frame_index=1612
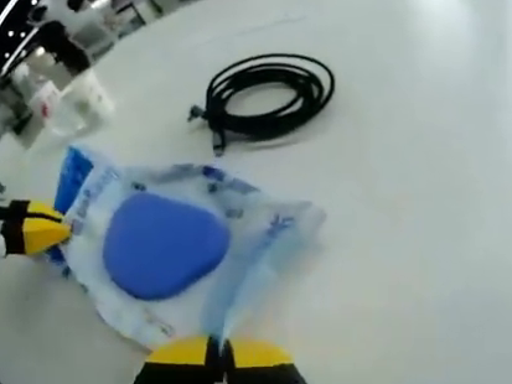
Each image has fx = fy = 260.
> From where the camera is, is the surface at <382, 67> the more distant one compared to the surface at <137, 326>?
Yes.
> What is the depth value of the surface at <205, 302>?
12.9 centimetres.
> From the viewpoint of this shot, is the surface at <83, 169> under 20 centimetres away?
No.
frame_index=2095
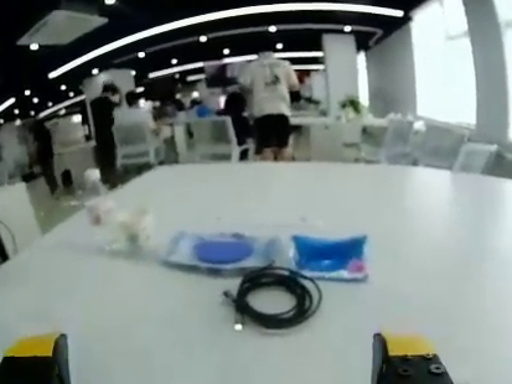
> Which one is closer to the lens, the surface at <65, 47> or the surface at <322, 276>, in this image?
The surface at <322, 276>.
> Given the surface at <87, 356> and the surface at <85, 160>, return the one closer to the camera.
The surface at <87, 356>.
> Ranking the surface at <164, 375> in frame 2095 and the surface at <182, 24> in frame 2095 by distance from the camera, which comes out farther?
The surface at <182, 24> in frame 2095.
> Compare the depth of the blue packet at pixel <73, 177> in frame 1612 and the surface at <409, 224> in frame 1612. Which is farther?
The blue packet at pixel <73, 177> in frame 1612.
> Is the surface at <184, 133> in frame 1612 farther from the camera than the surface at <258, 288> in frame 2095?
No.
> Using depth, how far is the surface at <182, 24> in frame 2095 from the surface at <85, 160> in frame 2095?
298.5 centimetres.
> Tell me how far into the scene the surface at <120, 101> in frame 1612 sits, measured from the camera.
38.3 centimetres.
